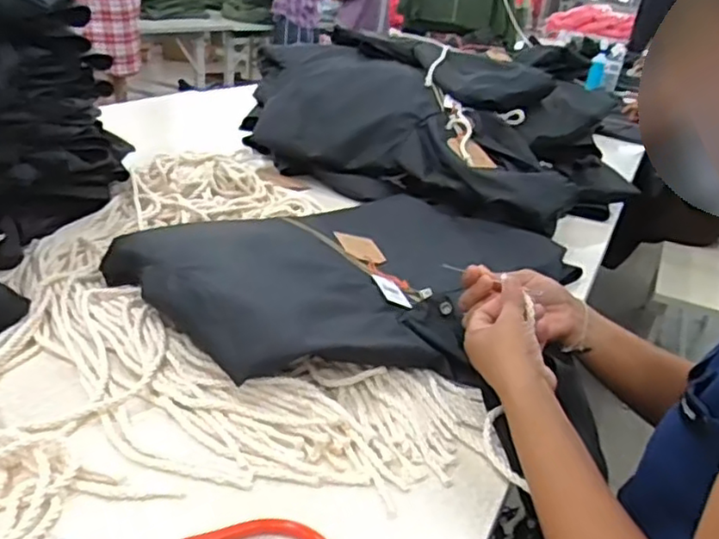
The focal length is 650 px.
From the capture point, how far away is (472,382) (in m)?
0.645

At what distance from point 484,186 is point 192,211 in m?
0.439

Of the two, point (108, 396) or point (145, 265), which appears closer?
point (108, 396)

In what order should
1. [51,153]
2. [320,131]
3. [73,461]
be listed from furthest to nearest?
[320,131]
[51,153]
[73,461]

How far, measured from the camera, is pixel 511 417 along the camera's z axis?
1.719 feet

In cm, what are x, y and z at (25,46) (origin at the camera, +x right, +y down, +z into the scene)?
(-37.7, -25.2, 73.7)

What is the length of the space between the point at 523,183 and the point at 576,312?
383mm

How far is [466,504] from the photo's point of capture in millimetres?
519

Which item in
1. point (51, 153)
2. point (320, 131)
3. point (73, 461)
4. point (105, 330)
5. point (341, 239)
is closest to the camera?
point (73, 461)

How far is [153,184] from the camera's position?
0.945 meters

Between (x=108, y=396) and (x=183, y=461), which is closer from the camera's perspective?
(x=183, y=461)

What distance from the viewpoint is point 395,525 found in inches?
19.27

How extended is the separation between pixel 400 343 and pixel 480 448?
0.395 ft

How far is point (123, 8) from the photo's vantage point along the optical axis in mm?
2598

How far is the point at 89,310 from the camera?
2.233 feet

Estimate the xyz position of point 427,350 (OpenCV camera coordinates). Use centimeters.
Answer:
(6.8, 8.1, 65.0)

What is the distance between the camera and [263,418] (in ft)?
1.865

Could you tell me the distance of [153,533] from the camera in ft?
1.504

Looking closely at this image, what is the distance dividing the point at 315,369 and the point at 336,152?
0.601 meters

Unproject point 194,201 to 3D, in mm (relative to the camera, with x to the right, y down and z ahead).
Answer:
(-235, -96, 928)

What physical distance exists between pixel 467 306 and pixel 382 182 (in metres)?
0.530

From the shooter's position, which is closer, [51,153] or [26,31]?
[26,31]

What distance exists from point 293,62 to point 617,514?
1042mm
